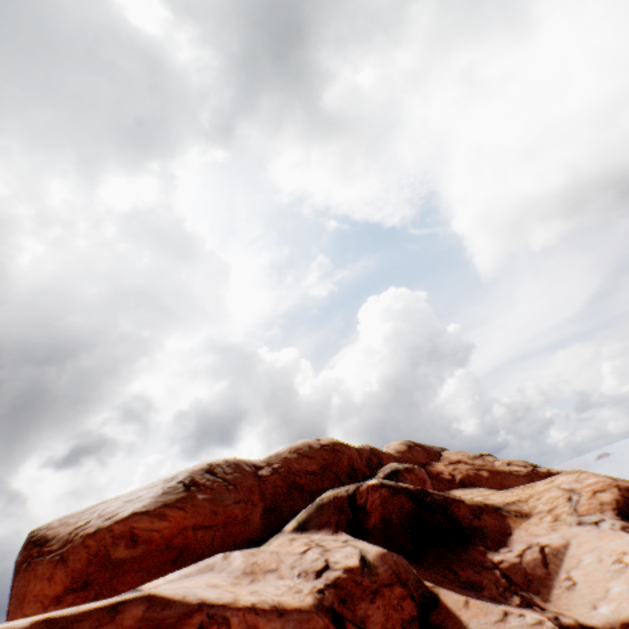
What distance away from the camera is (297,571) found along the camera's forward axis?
16.2 meters

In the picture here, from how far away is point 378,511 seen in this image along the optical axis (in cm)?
2145

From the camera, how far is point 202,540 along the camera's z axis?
2201cm

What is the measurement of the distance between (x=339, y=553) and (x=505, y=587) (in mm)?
6737

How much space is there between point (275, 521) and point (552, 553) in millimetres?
14180

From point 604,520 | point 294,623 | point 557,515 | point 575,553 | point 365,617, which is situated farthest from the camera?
point 557,515

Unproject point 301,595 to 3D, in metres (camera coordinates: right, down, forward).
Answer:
(-0.39, 9.33, 14.28)

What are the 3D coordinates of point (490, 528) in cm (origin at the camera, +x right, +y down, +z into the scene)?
(902, 1111, 2162)

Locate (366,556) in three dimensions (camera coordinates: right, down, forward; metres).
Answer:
(2.07, 9.55, 16.74)

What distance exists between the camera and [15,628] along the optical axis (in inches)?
395

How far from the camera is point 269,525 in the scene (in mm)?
24538

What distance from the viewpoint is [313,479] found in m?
27.0

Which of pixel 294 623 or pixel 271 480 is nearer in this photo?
pixel 294 623

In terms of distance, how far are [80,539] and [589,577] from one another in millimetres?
22522

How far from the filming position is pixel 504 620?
46.1 feet

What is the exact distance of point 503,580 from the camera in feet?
56.8

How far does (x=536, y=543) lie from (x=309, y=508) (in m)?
10.9

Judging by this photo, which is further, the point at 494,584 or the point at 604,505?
the point at 604,505

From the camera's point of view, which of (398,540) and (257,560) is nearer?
(257,560)

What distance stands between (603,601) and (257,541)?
49.6 feet

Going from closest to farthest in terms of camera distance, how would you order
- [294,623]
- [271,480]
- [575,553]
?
1. [294,623]
2. [575,553]
3. [271,480]

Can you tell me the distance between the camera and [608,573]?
16.2 meters

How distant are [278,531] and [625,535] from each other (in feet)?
52.6
